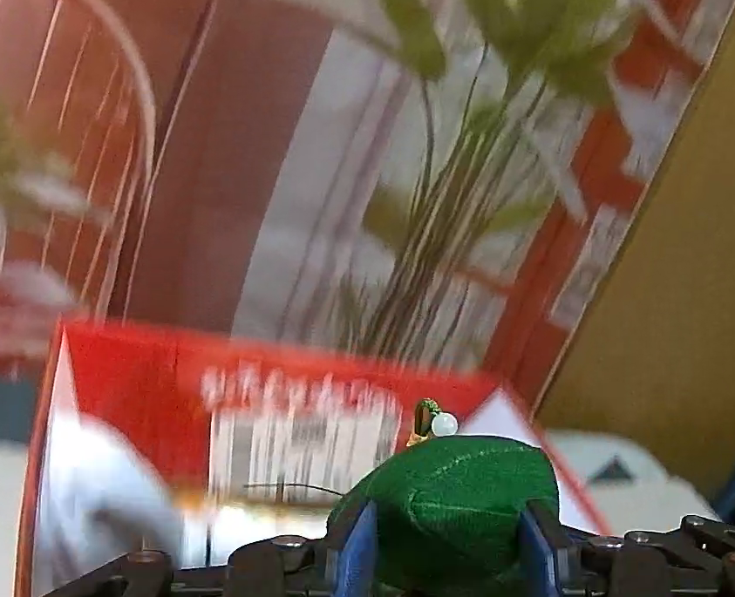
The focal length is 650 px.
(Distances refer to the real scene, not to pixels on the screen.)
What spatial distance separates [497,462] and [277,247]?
0.500 m

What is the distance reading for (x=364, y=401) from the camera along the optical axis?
16.89 inches

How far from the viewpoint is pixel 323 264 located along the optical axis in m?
0.647

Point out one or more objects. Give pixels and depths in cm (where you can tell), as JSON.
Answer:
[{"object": "green stitched fabric pouch", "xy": [457, 518], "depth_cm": 13.9}, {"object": "small pale bead", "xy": [445, 422]}, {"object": "red open-topped cardboard box", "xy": [125, 372], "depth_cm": 37.0}]

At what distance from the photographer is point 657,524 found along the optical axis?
1.900 ft

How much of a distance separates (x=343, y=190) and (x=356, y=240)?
0.184 feet

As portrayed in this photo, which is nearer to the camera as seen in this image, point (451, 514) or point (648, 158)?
point (451, 514)

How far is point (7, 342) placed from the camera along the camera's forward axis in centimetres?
58.7

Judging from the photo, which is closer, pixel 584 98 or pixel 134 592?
pixel 134 592

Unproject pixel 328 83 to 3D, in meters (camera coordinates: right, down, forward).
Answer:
(-0.038, -0.191, 0.559)

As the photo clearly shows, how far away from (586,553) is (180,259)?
0.553m

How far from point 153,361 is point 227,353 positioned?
4.5 cm

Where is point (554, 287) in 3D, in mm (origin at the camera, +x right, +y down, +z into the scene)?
(212, -15, 724)

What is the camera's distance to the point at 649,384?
0.752 m

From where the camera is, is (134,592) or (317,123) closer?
(134,592)

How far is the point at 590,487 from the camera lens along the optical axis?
0.616 metres

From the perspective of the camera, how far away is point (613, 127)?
25.32 inches

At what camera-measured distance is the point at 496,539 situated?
0.138m
